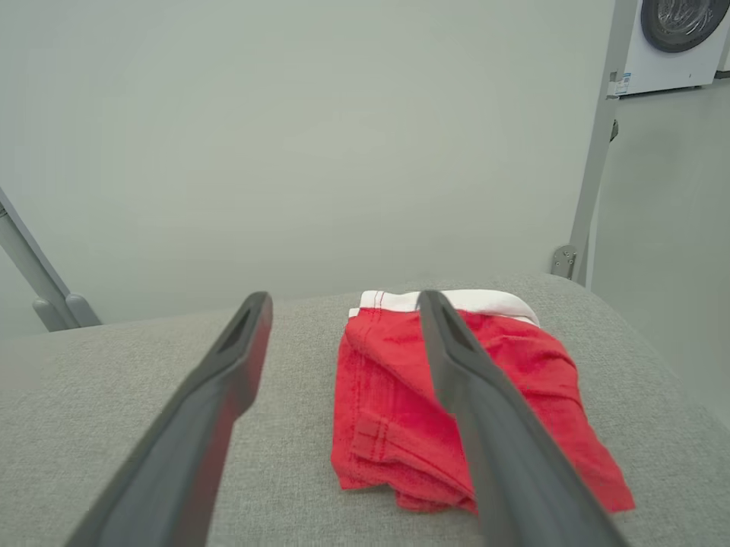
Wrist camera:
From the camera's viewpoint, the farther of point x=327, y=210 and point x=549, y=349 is point x=327, y=210.
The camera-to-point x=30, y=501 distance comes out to 215 mm.
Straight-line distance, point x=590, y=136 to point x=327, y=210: 373 mm.
